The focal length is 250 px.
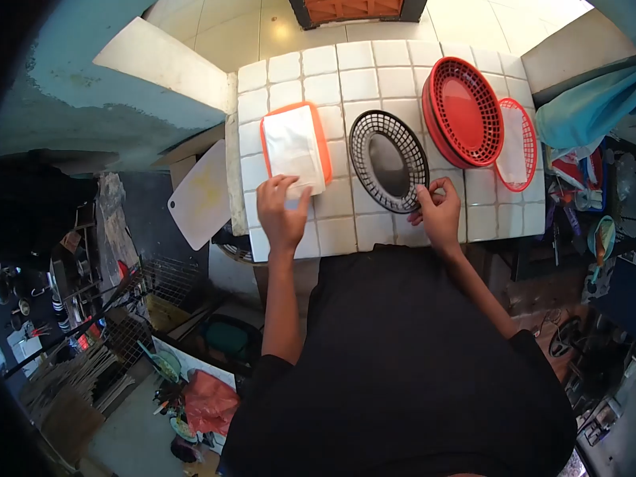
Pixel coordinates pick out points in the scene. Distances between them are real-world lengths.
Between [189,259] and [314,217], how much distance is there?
156.3 cm

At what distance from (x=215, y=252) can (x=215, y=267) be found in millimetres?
114

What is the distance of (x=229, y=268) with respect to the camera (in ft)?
5.420

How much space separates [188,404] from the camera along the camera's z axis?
795mm

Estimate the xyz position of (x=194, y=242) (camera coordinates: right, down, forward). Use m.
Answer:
(-0.443, 0.014, 0.797)

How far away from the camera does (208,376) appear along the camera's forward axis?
0.918m

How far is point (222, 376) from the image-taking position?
0.929 metres

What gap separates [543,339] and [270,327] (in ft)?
7.640

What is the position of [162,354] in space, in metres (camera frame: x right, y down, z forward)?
(-0.811, 0.572, 0.952)

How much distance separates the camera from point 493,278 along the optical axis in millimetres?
969

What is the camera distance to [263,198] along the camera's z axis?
1.396 feet

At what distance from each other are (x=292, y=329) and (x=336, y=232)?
0.734 feet

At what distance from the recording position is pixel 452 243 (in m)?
0.364

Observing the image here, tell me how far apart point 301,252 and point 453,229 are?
1.069ft

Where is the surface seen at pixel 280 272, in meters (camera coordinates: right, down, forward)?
(-0.068, 0.060, 0.435)

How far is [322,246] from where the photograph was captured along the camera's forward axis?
0.541 m

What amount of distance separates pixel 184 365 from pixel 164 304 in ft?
2.392

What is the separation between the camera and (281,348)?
16.05 inches
